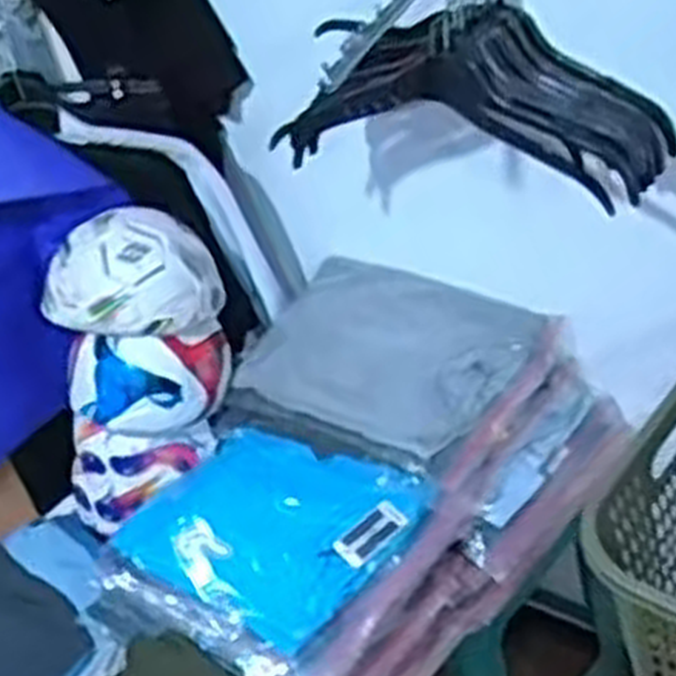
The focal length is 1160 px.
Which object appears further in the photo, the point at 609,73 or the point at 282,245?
the point at 282,245

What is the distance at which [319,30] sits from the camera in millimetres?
1337

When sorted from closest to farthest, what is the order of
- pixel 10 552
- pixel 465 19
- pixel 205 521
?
pixel 465 19, pixel 205 521, pixel 10 552

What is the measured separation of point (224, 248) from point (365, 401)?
292 millimetres

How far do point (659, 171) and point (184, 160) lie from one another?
0.593 m

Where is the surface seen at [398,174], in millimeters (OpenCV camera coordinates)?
(74, -198, 1446)

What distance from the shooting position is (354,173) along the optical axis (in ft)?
4.877

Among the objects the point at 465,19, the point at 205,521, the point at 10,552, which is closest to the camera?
the point at 465,19

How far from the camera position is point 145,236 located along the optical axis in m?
1.388

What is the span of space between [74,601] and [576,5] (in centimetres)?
91.2

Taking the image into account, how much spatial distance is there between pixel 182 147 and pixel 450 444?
0.500 meters

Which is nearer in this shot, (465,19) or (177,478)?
(465,19)

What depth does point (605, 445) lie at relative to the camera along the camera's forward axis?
139.7 centimetres

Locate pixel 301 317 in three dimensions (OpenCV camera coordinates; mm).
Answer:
(-49, -25, 1540)

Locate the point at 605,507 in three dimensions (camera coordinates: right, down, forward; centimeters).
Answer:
(25.4, 16.1, 108.8)

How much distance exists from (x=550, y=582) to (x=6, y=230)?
0.946m

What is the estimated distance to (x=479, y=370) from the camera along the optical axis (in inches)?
55.29

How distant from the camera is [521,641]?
1798mm

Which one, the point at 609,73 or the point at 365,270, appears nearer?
the point at 609,73

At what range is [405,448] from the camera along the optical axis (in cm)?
134.1

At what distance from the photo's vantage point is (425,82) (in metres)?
1.152

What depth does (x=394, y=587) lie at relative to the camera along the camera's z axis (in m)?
1.270

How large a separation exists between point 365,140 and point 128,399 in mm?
429
